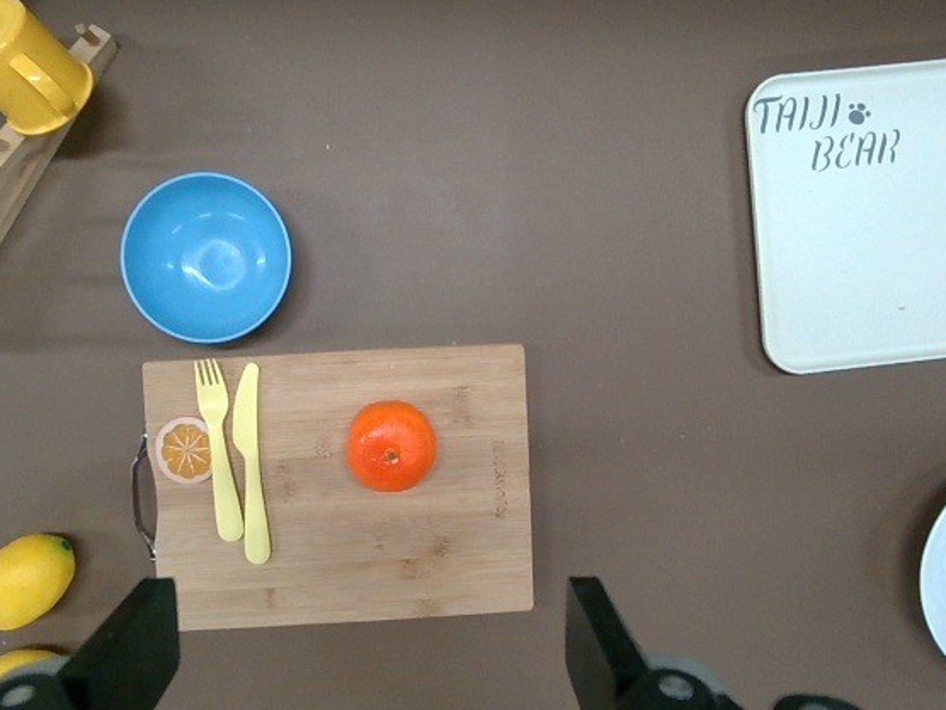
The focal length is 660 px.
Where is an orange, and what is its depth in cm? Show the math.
Position in the image: (393, 438)
Edges: (392, 400), (392, 491)
Size in pixels = 491 - 400 = 91 px
Actual size ≈ 7.3 cm
Distance = focal length × actual size / size in pixels = 660 × 7.3 / 91 = 52.9 cm
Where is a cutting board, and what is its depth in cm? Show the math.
Position in the image: (434, 549)
Edges: (156, 495), (527, 479)
Size in pixels = √((527 - 156)² + (495 - 479)²) = 371 px
Actual size ≈ 32.3 cm
Distance = focal length × actual size / size in pixels = 660 × 32.3 / 371 = 57.5 cm
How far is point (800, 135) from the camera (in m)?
0.587
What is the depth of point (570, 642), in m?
0.144
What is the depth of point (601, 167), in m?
0.584
